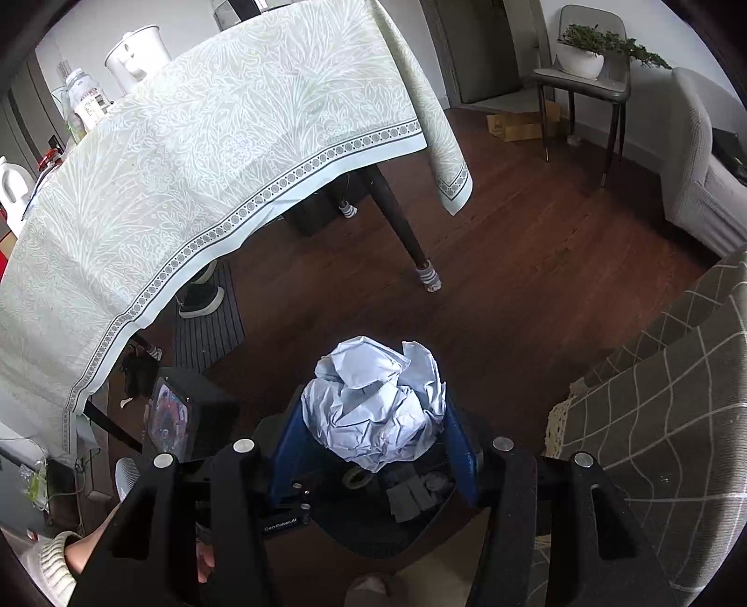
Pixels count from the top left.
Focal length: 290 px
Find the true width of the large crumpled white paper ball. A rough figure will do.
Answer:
5 cm.
